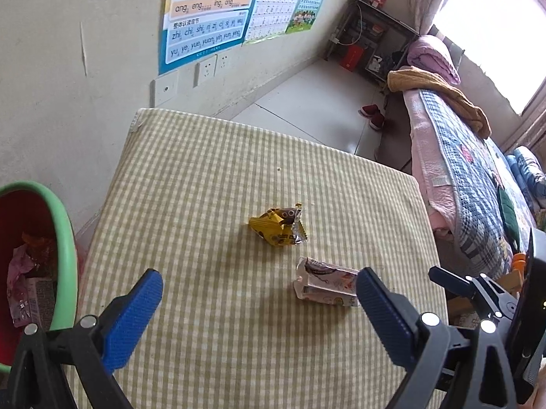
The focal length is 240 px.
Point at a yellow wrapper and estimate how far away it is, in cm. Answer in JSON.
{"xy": [279, 226], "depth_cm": 25.2}
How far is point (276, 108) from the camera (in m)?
1.229
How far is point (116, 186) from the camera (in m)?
0.263
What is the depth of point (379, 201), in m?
0.376
